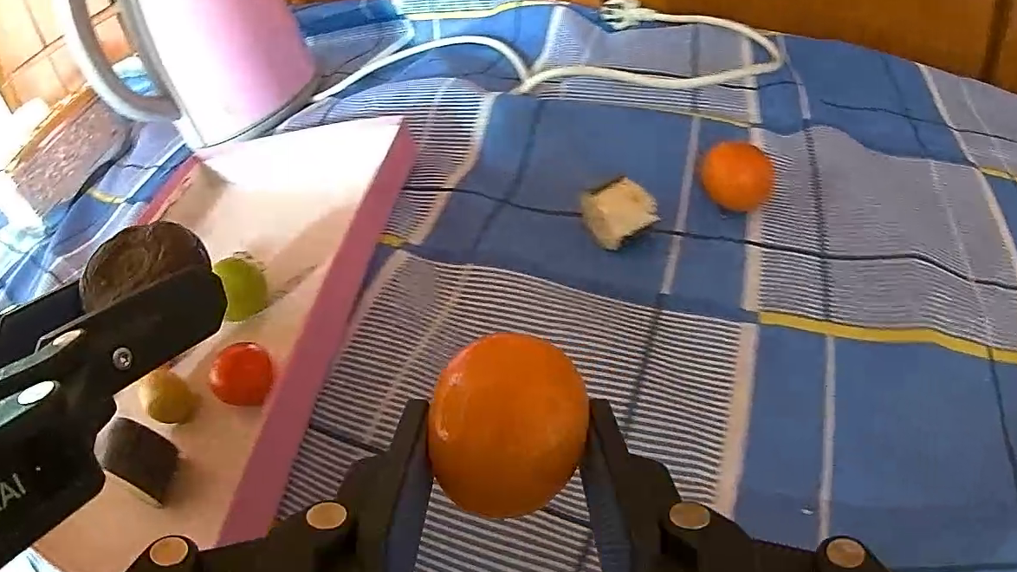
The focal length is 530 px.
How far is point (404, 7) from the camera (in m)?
0.489
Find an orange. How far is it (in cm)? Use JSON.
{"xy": [509, 407], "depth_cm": 10.0}
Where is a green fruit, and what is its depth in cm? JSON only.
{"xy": [245, 286], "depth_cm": 24.5}
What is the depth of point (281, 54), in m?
0.401
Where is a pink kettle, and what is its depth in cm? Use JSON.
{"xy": [211, 28], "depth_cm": 34.6}
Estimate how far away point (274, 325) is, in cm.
25.2
